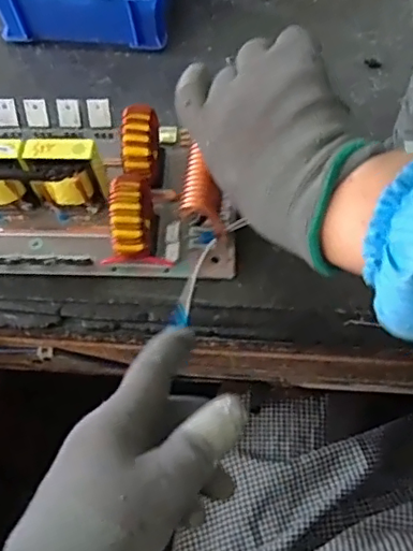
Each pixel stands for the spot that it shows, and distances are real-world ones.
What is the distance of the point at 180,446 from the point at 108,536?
0.164ft

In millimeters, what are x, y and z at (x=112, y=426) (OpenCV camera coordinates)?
(-45, 72, 289)

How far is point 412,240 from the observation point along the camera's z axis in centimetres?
24.6

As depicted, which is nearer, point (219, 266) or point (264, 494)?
point (219, 266)

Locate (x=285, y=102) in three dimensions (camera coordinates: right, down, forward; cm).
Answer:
(4.1, -9.0, 31.2)

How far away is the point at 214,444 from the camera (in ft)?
0.957

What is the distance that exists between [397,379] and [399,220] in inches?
8.93

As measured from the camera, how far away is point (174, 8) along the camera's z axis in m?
0.537

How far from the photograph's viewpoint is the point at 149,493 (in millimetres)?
270

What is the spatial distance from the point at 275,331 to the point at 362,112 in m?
0.200

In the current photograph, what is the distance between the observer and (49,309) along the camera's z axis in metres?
0.404

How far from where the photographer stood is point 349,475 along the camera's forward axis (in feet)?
1.585

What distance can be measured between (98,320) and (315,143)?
0.188 m

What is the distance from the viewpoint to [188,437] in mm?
290

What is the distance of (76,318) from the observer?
0.403m

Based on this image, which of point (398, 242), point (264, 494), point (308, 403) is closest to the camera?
point (398, 242)

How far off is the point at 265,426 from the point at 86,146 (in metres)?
0.280

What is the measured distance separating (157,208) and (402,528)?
0.973 feet

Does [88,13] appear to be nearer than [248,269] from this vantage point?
No

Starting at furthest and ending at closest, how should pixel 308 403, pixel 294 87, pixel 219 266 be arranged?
pixel 308 403 > pixel 219 266 > pixel 294 87

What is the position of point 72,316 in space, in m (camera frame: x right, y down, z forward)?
(-0.089, 0.027, 0.404)

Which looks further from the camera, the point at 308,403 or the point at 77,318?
the point at 308,403

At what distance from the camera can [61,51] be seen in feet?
1.699
